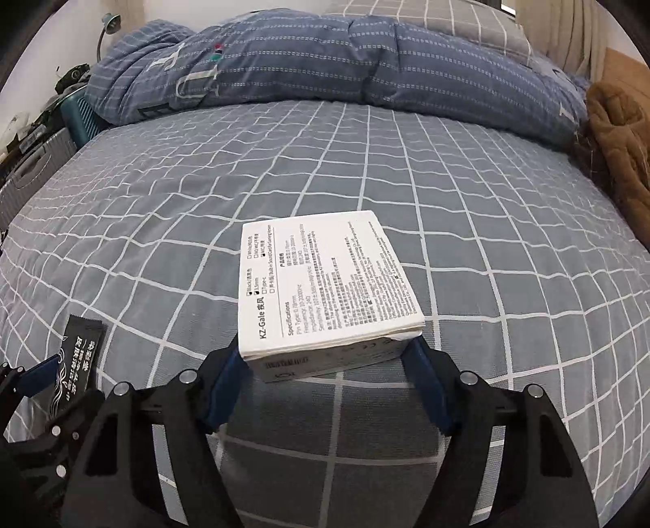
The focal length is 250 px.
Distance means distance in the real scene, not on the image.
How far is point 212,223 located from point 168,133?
400mm

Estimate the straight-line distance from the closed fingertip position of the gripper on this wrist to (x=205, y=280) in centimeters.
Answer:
8.6

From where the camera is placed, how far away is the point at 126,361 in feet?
0.342

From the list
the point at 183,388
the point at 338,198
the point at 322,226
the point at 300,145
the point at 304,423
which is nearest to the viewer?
the point at 183,388

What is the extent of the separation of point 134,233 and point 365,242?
0.685ft

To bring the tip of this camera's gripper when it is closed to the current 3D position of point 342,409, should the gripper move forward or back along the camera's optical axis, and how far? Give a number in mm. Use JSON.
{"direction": "back", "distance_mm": 31}

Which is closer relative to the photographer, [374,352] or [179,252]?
[374,352]

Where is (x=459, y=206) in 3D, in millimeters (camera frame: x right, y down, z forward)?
(120, -55, 208)

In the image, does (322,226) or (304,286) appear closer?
(304,286)

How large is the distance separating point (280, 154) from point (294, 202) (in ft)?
0.357

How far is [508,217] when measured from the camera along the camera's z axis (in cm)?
20.0

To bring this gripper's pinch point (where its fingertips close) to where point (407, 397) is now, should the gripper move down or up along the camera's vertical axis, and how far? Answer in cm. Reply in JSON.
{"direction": "down", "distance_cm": 2.5}

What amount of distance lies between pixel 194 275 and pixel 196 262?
0.012m

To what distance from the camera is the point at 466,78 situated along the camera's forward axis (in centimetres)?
34.8

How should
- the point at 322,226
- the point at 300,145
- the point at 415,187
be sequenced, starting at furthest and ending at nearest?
the point at 300,145, the point at 415,187, the point at 322,226

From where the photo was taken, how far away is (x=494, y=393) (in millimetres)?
64

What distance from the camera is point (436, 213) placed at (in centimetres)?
19.7

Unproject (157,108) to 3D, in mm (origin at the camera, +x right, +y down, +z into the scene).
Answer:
(-507, -459, 491)

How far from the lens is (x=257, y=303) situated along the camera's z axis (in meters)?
0.090

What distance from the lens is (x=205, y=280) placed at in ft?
0.478

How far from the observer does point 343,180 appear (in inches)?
9.08

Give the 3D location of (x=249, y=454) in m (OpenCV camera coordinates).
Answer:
(-0.036, 0.083, 0.083)

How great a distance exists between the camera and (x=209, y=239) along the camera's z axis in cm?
17.1

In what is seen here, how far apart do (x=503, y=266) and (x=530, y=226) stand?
0.090 meters

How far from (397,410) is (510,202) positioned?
0.248 metres

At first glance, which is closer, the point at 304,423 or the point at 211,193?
the point at 304,423

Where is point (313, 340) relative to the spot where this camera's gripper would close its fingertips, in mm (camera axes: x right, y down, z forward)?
(-7, -11, -47)
